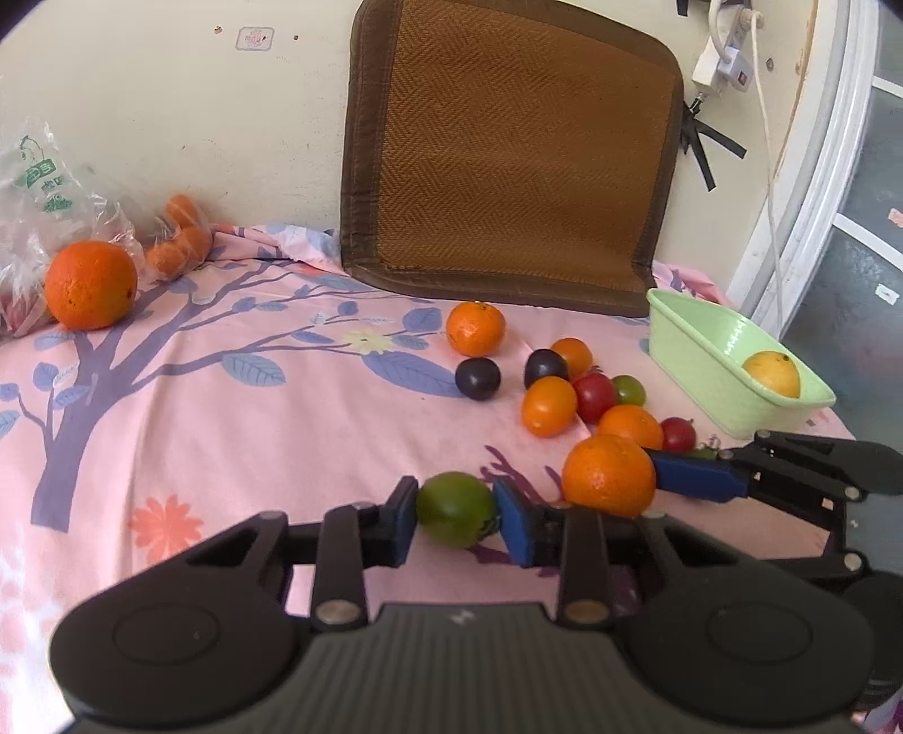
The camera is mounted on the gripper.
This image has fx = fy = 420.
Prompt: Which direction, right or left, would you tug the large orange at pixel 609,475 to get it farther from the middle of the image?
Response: right

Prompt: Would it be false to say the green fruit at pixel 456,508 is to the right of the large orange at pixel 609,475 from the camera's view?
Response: yes

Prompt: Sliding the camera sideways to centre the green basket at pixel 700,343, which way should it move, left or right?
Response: right

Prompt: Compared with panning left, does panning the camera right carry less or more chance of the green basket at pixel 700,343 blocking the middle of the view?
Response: more

